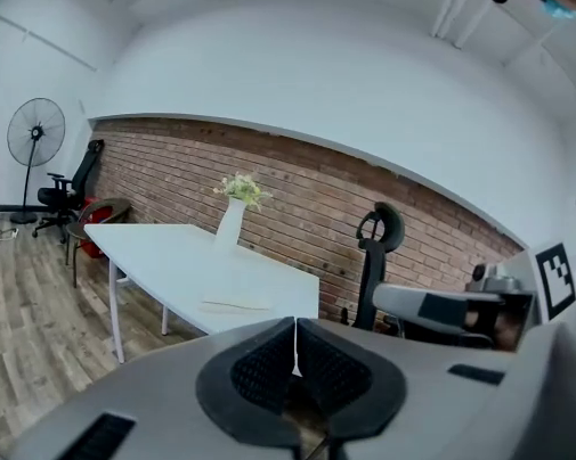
> Say the depth of point <189, 307>. I need it in cm. No need to be exact. Spell it out.
thirty-one centimetres
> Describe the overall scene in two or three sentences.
A wide-angle view shows a room with a wood-look floor, white upper walls and a brick lower wall. A white table holds a vase of flowers, with chairs and a standing fan around the room. Parts of a gripper with dark fingers fill the bottom of the view.
> What depth would a depth sensor at the camera report for point <321, 265>? I need it in cm. No need to be exact. Spell it out.
ninety-nine centimetres
> At what distance from the camera does the point seen at <233, 304> appear? I need it in cm. No need to be exact. Spell it out.
thirty-seven centimetres
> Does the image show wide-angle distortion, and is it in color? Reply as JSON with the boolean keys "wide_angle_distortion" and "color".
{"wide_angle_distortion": true, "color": true}
> In the actual world, point <293, 265> is how far from the point seen at <233, 304>? I need it in cm. No need to be exact. Spell it out.
sixty-six centimetres
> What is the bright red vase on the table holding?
The vase is white, not red, and it holds flowers with greenery.
